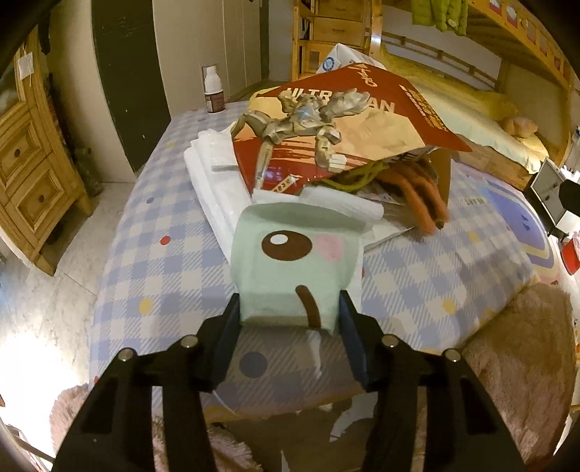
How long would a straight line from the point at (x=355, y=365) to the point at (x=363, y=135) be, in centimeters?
11.3 cm
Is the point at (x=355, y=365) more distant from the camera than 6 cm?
yes
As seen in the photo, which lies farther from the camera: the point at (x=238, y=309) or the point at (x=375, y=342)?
the point at (x=238, y=309)
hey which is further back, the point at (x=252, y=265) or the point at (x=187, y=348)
the point at (x=252, y=265)
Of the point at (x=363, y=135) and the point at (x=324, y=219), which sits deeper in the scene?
the point at (x=324, y=219)
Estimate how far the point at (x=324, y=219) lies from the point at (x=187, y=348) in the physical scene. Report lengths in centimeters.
9.8 cm
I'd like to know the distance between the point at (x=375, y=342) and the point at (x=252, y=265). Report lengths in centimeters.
7.4 cm
